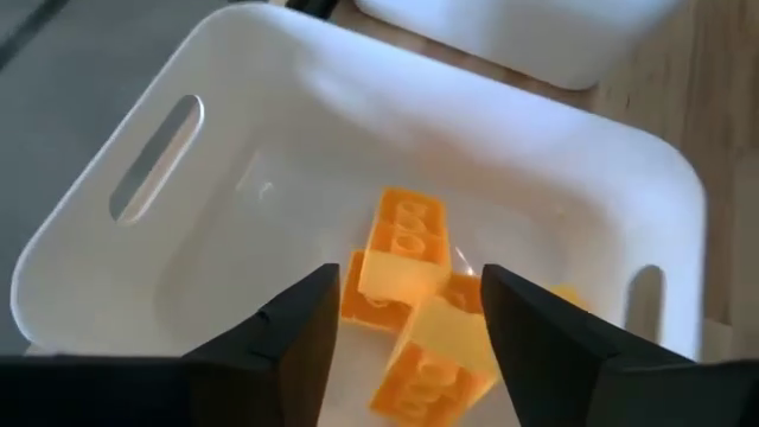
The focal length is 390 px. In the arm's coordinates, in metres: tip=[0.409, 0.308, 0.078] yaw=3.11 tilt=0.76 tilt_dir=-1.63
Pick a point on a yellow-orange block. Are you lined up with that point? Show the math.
Yellow-orange block: pixel (407, 256)
Spot straight below the gripper: (408, 305)
Error right in the image ≈ 0.000 m
Error up in the image ≈ 0.019 m
Image right, in the arm's axes = (cos(yaw), sin(yaw)) = (cos(3.11), sin(3.11)) = (-1.000, 0.032)
Image up, in the arm's axes = (-sin(yaw), cos(yaw)) = (-0.032, -1.000)
Move = error right × image right + error up × image up = 0.000 × (-1.000, 0.032) + 0.019 × (-0.032, -1.000) = (-0.001, -0.019) m
Goal = tip + move = (0.409, 0.308) + (-0.001, -0.019) = (0.408, 0.289) m
Length of the move = √((-0.001)² + (-0.019)²) = 0.019 m
Lined up (within 0.02 m)? 0.019 < 0.02, so yes
